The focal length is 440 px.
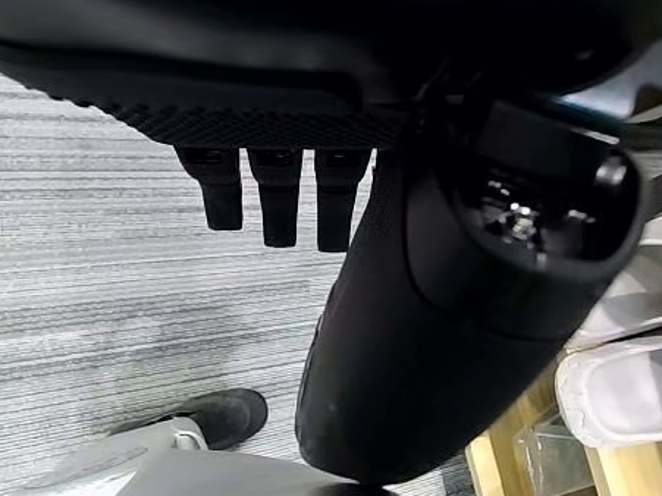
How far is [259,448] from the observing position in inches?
20.95

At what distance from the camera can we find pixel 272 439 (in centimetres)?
53.7

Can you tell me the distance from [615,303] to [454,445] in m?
0.374

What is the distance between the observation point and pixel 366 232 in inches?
2.70

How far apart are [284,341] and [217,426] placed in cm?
12.3

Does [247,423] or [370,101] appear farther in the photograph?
[247,423]

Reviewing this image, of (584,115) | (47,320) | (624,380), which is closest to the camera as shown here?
(584,115)

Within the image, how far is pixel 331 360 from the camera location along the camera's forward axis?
0.082 metres

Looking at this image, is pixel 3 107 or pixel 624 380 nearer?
pixel 624 380

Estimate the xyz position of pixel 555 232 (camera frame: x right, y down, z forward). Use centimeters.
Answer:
(2.8, -0.2, 5.6)

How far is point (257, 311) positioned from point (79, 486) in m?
0.314

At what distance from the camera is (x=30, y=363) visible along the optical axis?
0.472 metres

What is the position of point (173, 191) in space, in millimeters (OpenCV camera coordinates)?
(-197, -71, 552)

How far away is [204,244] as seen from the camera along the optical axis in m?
0.552

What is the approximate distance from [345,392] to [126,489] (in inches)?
7.57

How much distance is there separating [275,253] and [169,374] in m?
0.191

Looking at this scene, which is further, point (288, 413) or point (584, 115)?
point (288, 413)

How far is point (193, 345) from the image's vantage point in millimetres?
526

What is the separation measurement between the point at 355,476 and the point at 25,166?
0.559 m

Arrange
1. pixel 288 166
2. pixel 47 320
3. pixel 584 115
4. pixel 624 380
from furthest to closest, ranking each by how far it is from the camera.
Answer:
pixel 47 320 > pixel 624 380 > pixel 288 166 > pixel 584 115

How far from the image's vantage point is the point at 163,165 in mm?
554

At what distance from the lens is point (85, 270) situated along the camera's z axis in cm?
50.3

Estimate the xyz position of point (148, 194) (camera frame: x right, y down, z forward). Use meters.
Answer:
(-0.224, -0.066, 0.541)
